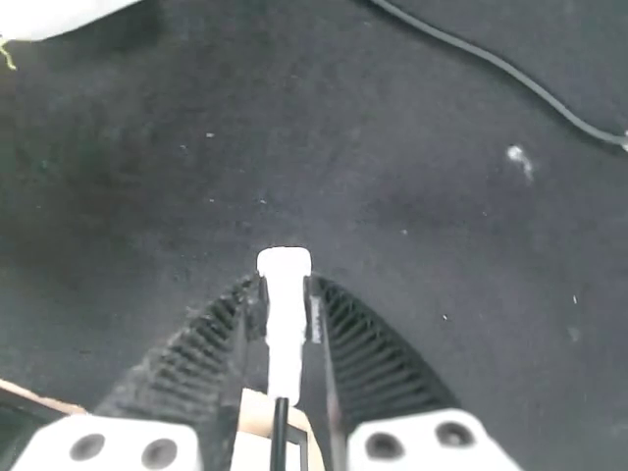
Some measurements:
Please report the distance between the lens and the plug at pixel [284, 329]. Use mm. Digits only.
121
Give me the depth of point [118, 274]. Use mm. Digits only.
197
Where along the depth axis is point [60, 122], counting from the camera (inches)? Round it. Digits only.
7
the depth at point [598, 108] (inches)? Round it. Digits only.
7
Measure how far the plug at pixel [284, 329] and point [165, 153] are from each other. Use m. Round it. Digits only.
0.10
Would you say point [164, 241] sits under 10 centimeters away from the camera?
No
